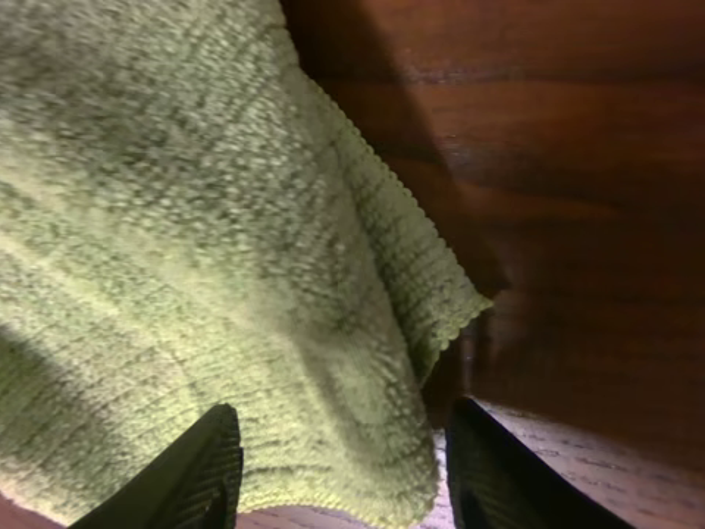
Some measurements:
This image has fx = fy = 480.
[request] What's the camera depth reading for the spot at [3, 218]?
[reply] 9.5 centimetres
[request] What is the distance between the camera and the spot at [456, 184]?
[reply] 9.8 centimetres
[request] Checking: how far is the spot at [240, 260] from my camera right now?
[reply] 8.1 centimetres
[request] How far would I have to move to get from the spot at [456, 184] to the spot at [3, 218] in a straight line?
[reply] 9.4 centimetres
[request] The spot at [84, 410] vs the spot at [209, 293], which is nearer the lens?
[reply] the spot at [209, 293]
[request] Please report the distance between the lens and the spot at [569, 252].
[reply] 9.2 centimetres
